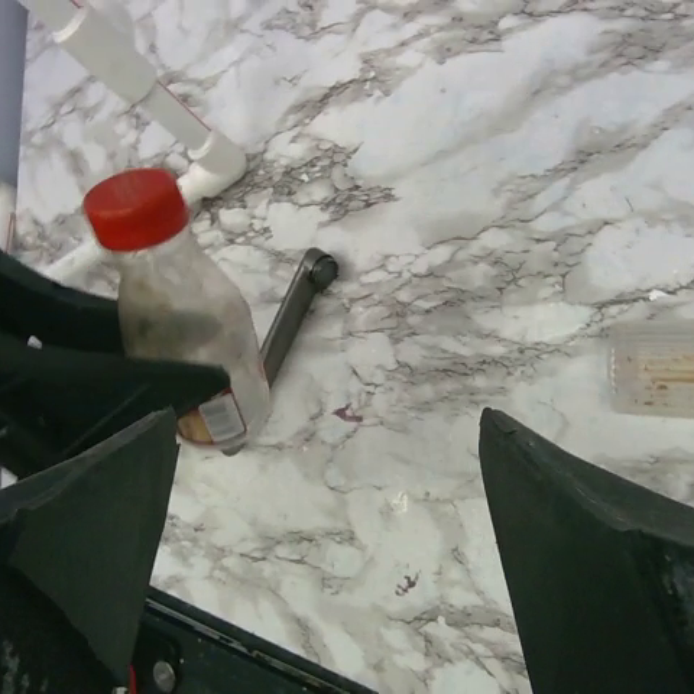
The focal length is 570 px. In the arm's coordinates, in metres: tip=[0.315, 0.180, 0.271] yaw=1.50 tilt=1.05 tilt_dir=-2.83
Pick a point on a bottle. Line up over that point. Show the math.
Bottle: pixel (185, 311)
Spot straight below the gripper: (560, 401)
Gap right in the picture ≈ -0.113 m
Gap up in the picture ≈ 0.046 m
Picture right, in the arm's axes = (cos(yaw), sin(yaw)) = (cos(1.50), sin(1.50)) = (0.071, 0.997)
Picture up, in the arm's axes = (-sin(yaw), cos(yaw)) = (-0.997, 0.071)
Move = gap right · picture right + gap up · picture up = -0.113 · (0.071, 0.997) + 0.046 · (-0.997, 0.071) = (-0.054, -0.109) m
Target = tip + move = (0.315, 0.180) + (-0.054, -0.109) = (0.261, 0.071) m
Length of the move = √((-0.054)² + (-0.109)²) = 0.122 m
Lined up already (within 0.02 m)? 0.122 ≥ 0.02, so no
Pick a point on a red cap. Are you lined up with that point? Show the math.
Red cap: pixel (136, 210)
Spot straight below the gripper: (560, 401)
Gap right in the picture ≈ -0.102 m
Gap up in the picture ≈ 0.082 m
Picture right, in the arm's axes = (cos(yaw), sin(yaw)) = (cos(1.50), sin(1.50)) = (0.071, 0.997)
Picture up, in the arm's axes = (-sin(yaw), cos(yaw)) = (-0.997, 0.071)
Move = gap right · picture right + gap up · picture up = -0.102 · (0.071, 0.997) + 0.082 · (-0.997, 0.071) = (-0.089, -0.096) m
Target = tip + move = (0.315, 0.180) + (-0.089, -0.096) = (0.226, 0.084) m
Length of the move = √((-0.089)² + (-0.096)²) = 0.131 m
Lined up (within 0.02 m)? 0.131 ≥ 0.02, so no
